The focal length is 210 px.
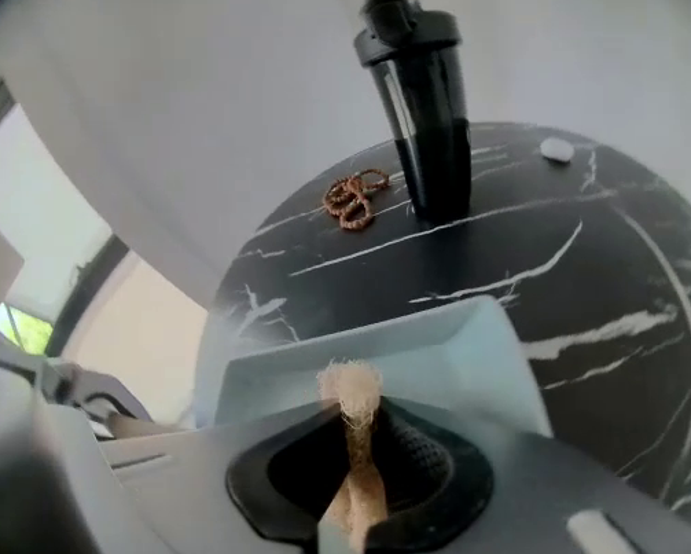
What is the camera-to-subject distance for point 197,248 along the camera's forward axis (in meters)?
0.540

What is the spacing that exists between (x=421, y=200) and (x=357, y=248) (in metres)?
0.090

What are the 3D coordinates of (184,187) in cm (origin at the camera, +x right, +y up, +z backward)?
(-43.5, 24.7, -47.7)

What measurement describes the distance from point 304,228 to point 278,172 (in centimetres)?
41.1

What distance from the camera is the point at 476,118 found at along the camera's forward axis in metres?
0.485

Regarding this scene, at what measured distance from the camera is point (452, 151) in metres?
0.168

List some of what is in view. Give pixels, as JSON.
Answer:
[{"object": "tan fibre scrubber", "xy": [349, 389]}, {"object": "black shaker bottle", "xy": [421, 99]}]

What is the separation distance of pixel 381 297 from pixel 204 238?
1.924ft

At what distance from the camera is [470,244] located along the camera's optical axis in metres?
0.179

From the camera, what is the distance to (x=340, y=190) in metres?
0.351

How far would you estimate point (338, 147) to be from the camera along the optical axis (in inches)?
26.04

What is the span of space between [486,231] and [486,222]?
0.054 ft

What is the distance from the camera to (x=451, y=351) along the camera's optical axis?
0.119 metres

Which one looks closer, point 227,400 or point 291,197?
point 227,400

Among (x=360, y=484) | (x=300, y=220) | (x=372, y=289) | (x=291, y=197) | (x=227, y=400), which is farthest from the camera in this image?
(x=291, y=197)

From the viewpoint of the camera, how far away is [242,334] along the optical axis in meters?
0.222

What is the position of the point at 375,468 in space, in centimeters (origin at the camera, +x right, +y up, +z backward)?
(1.5, -10.4, -8.6)

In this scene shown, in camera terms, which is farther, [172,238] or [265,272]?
[172,238]
